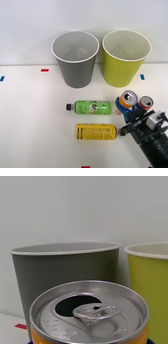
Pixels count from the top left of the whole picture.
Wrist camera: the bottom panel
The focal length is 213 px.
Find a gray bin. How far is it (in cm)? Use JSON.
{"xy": [66, 275], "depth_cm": 31.5}
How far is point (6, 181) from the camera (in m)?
0.554
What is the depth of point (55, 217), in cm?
50.7
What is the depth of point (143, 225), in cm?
41.8
